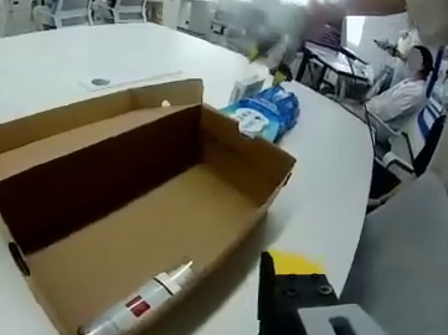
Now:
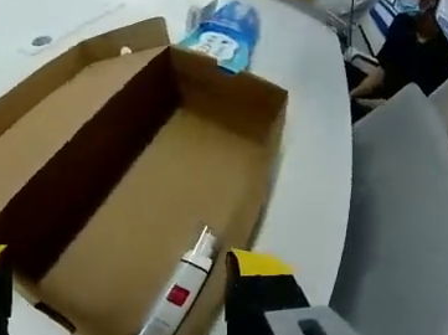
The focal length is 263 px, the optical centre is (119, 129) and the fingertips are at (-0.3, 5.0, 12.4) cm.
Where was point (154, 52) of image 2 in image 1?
[186, 106]
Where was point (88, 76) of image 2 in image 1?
[128, 115]
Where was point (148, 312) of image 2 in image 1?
[104, 311]
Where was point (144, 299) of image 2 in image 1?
[108, 304]
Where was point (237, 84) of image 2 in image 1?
[252, 148]
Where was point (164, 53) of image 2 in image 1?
[194, 109]
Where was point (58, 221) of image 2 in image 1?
[61, 214]
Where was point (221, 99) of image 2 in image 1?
[237, 161]
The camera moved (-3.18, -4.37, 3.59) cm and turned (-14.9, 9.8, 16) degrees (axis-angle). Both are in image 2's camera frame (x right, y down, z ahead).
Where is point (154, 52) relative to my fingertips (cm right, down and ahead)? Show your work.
Same point in image 1: (186, 106)
Lens distortion: small
With the camera's turn undone = (186, 106) rotated by (14.9, -9.8, -16) degrees = (124, 24)
Disparity in x = 124 - 154 = -30 px
Pixels from centre = 124 - 119 = 5 px
Depth = (focal length · move right - pixels from centre · move ahead) / disparity = (263 · (-3.18) - 5 · 3.59) / (-30) = (-836.34 - 17.95) / (-30) = -854.29 / (-30) = 28.5 cm
Right of the camera ≈ 3.9 cm
Down from the camera ≈ -8.7 cm
Offset = (right, down, depth) - fingertips = (3.9, -8.7, 28.5) - (-0.3, 5.0, 12.4) = (4.2, -13.7, 16.1) cm
If I closed now, would that point be between the fingertips? no
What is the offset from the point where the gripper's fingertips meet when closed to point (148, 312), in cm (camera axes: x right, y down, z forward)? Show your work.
Same point in image 1: (104, 311)
Lens distortion: noticeable, but triangulation still works here
With the camera's turn undone = (104, 311) rotated by (14.9, -9.8, -16) degrees = (100, 229)
Disparity in y = 229 - 312 = -83 px
Pixels from centre = 229 - 129 = 100 px
Depth = (focal length · move down - pixels from centre · move ahead) / disparity = (263 · (-4.37) - 100 · 3.59) / (-83) = (-1149.31 - 359) / (-83) = -1508.31 / (-83) = 18.2 cm
Right of the camera ≈ 2.4 cm
Down from the camera ≈ 15.4 cm
Offset = (right, down, depth) - fingertips = (2.4, 15.4, 18.2) - (-0.3, 5.0, 12.4) = (2.7, 10.4, 5.8) cm
If I closed now, would that point be between the fingertips? no
